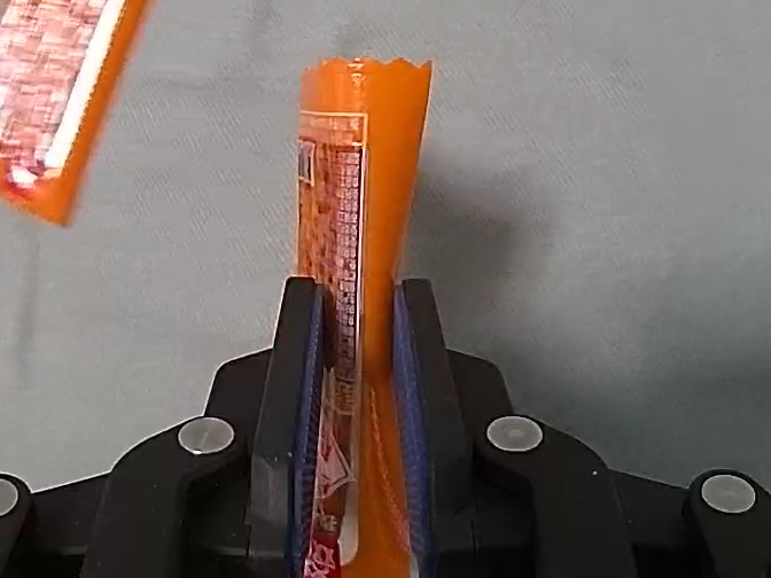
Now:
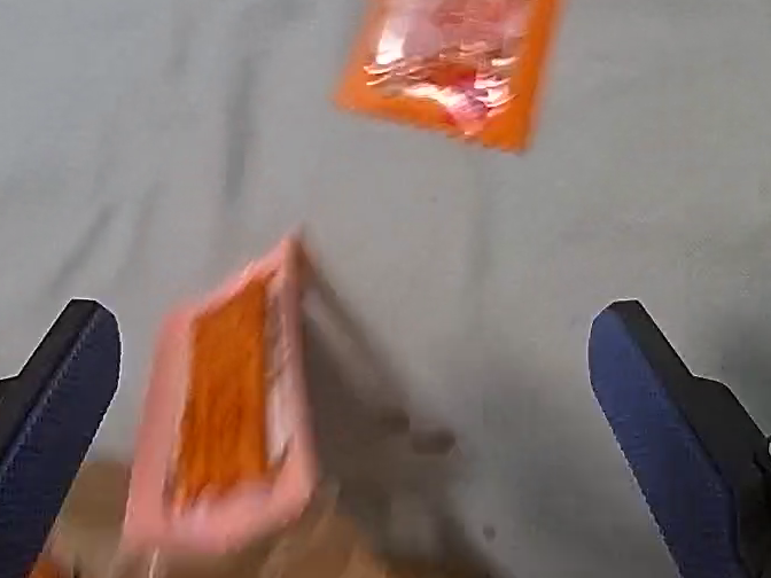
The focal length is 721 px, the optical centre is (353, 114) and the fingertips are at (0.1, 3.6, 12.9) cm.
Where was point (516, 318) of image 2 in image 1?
[50, 383]
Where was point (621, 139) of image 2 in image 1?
[146, 226]
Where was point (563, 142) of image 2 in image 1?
[100, 219]
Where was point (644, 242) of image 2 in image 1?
[157, 323]
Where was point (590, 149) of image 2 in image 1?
[121, 228]
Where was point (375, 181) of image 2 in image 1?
out of view
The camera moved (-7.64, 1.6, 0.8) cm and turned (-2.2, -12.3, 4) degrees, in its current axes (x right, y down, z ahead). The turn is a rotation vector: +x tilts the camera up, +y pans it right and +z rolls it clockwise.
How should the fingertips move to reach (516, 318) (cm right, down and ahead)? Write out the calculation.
Match in image 1: (50, 383)
Lens distortion: too large to triangulate
Estimated depth ≈ 17.1 cm
Right of the camera ≈ 4.1 cm
Down from the camera ≈ 5.1 cm
Offset = (right, down, depth) - fingertips = (4.1, 5.1, 17.1) - (0.1, 3.6, 12.9) = (4.0, 1.5, 4.2) cm
Between the fingers? no
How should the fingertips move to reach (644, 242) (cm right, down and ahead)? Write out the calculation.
Match in image 1: (157, 323)
Lens distortion: too large to triangulate
Estimated depth ≈ 15.8 cm
Right of the camera ≈ 6.9 cm
Down from the camera ≈ 3.0 cm
Offset = (right, down, depth) - fingertips = (6.9, 3.0, 15.8) - (0.1, 3.6, 12.9) = (6.8, -0.6, 2.9) cm
Between the fingers? no
